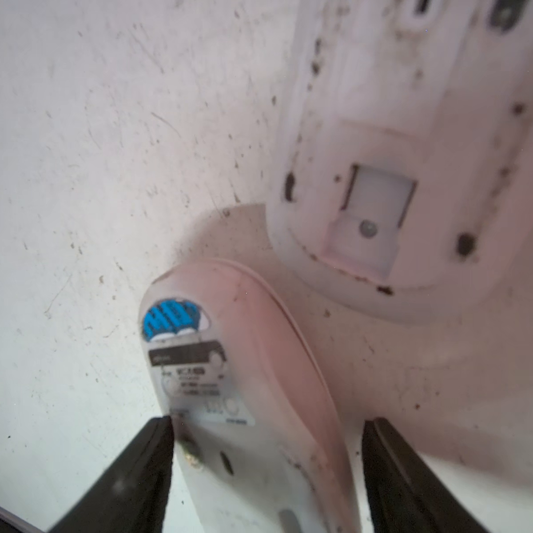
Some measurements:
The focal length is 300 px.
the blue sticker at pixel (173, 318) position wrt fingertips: 2.9 cm to the left, 3.7 cm up and 0.8 cm forward
